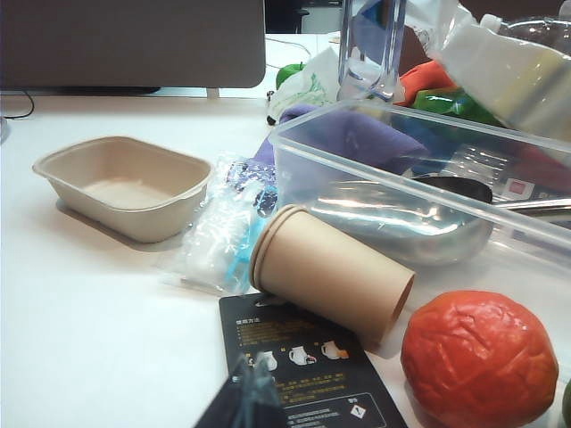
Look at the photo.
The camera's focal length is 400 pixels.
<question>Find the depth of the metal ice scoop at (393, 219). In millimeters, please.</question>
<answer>approx. 289 millimetres</answer>
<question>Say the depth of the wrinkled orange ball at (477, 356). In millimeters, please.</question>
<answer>approx. 195 millimetres</answer>
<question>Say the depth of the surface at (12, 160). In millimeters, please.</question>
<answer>approx. 519 millimetres</answer>
